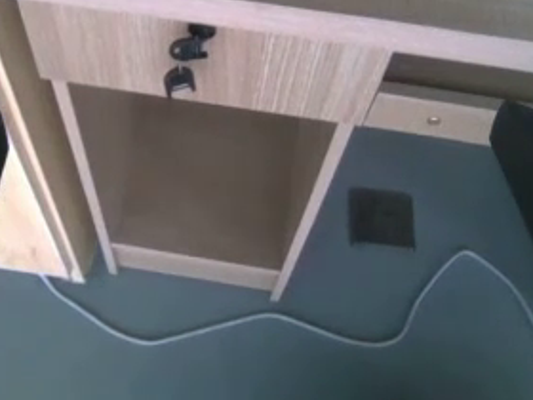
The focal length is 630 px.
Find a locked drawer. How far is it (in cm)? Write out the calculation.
Position in the image: (267, 73)
Edges: (32, 38), (375, 87)
Apparent span = √((375 − 32)² + (87 − 38)²) = 346 px
Real span ≈ 28.0 cm
Depth = focal length × real span / apparent span = 630 × 28.0 / 346 = 51.0 cm
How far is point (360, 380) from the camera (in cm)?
97.5
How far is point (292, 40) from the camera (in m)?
0.464
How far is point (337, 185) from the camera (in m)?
1.151
